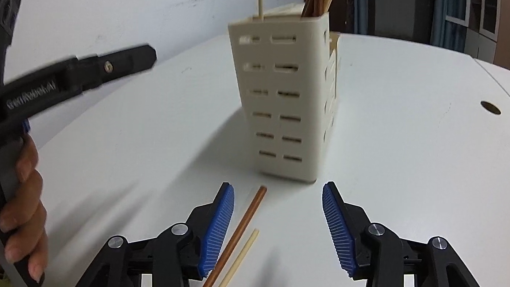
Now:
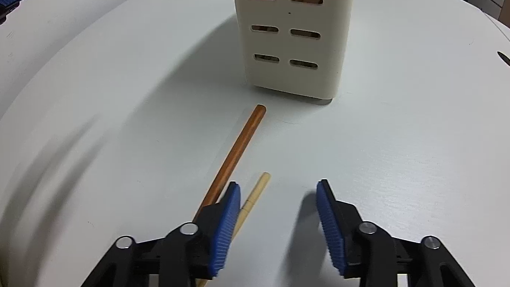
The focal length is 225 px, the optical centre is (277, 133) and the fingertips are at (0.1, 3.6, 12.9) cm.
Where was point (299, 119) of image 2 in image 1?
[292, 196]
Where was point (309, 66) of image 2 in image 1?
[296, 159]
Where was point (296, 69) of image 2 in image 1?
[288, 161]
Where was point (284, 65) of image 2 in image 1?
[279, 160]
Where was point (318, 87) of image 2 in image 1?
[304, 173]
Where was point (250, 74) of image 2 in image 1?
[256, 164]
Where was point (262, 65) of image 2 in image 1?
[264, 158]
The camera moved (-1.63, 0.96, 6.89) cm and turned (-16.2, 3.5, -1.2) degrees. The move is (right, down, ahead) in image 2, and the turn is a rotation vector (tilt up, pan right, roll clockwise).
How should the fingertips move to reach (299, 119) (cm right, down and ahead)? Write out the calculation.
Same point in image 1: (292, 196)
Lens distortion: small
With the camera's turn undone = (292, 196) rotated by (16.2, -3.5, 1.2) degrees = (277, 131)
Shift in x = 277 - 299 = -22 px
Pixels from centre = 277 - 277 = 0 px
Depth = (focal length * move right - pixels from centre * move ahead) / shift = (225 * (-1.63) - 0 * 6.89) / (-22) = (-366.75 - 0) / (-22) = -366.75 / (-22) = 16.7 cm
Right of the camera = (x - centre x) * depth / focal length = (299 - 277) * 16.7 / 225 = 1.6 cm
Down from the camera = (y - centre y) * depth / focal length = (119 - 133) * 16.7 / 225 = -1.0 cm
From the fingertips = (right, down, depth) - fingertips = (1.6, -1.0, 16.7) - (0.1, 3.6, 12.9) = (1.5, -4.6, 3.8) cm
Would the fingertips close on that exact spot? no
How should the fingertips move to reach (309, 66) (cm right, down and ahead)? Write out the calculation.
Same point in image 1: (296, 159)
Lens distortion: too large to triangulate
Depth by eye ≈ 14.7 cm
Right of the camera ≈ 2.2 cm
Down from the camera ≈ -4.5 cm
From the fingertips = (right, down, depth) - fingertips = (2.2, -4.5, 14.7) - (0.1, 3.6, 12.9) = (2.1, -8.1, 1.8) cm
Would the fingertips close on that exact spot? no
